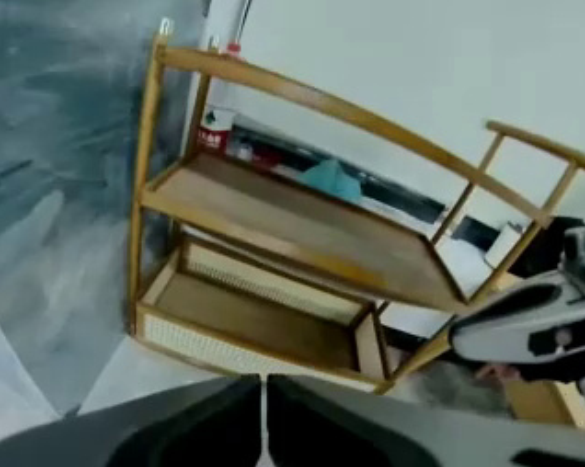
Question: How far away does the grey-blue panel @ x=34, y=131 sit from the point where this was shot?
Answer: around 0.194 m

Question: Is the separation between the point at x=407, y=337 and the camera under 0.5 m?
Answer: no

Question: How far does the point at x=45, y=17 lie from the point of view of this shot?
Answer: around 0.149 m

